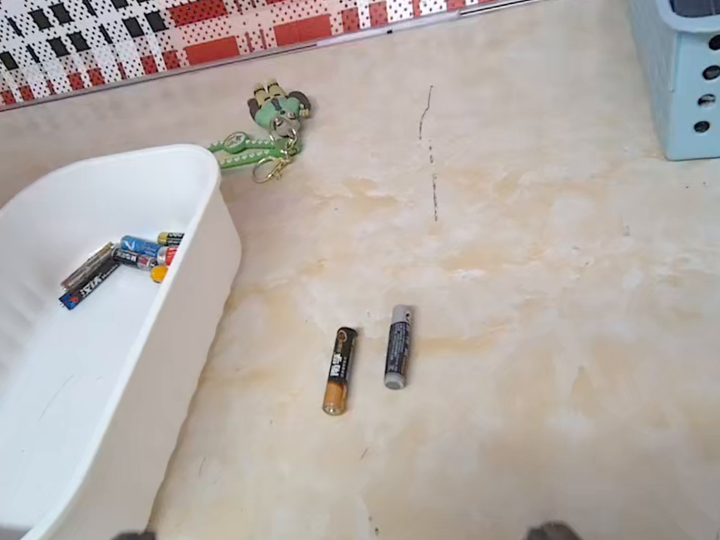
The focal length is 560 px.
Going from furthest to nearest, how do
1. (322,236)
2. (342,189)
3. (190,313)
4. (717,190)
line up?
(342,189) → (322,236) → (717,190) → (190,313)

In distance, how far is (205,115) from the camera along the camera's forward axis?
51.8 centimetres

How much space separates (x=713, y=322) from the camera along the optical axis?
0.26 m

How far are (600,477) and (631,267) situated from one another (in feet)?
0.35

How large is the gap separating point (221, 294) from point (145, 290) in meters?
0.08

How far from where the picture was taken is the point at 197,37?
0.63 m

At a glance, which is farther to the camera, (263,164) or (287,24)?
(287,24)

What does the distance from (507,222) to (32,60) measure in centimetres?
64.1

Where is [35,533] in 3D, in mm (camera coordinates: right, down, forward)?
(-113, 85, 191)

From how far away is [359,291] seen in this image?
32.4 centimetres

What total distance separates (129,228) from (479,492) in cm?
29.7

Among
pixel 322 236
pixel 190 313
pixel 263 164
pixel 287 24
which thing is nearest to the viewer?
pixel 190 313

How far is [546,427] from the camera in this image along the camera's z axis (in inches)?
9.69

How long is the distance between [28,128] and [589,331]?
0.61 meters

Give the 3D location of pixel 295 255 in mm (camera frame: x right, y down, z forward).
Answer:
(-42, -9, 358)

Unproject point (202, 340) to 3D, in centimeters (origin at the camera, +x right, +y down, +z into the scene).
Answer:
(-8.6, 3.5, 30.2)

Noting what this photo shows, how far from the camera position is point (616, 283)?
28.4 cm

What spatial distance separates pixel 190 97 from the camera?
55.1 cm

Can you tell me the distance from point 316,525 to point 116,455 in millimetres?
88

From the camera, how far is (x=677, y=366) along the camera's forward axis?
0.820ft

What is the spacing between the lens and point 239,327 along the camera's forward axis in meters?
0.33

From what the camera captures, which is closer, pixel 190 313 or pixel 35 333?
pixel 190 313
